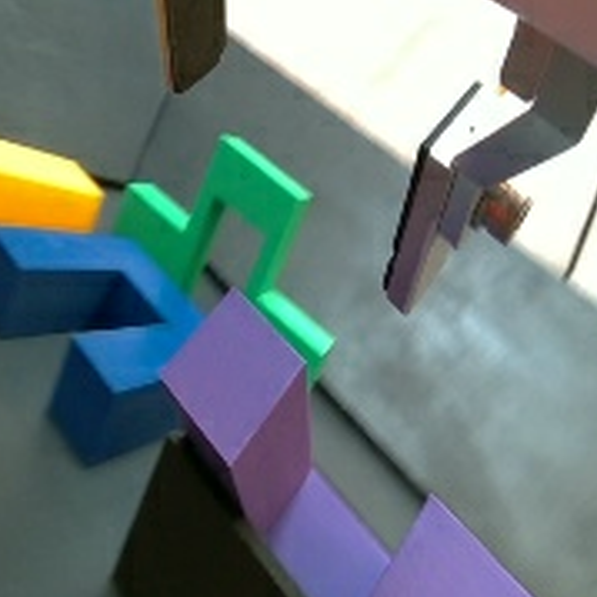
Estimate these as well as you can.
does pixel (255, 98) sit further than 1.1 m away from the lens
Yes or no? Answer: No.
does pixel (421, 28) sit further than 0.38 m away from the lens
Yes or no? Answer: Yes.
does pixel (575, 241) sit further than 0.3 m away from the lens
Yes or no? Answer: Yes.
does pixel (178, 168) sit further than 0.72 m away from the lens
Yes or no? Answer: No.
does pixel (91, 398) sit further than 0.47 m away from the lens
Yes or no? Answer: No.
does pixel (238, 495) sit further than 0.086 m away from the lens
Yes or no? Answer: Yes.
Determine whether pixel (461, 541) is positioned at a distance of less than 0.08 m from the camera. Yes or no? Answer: No.
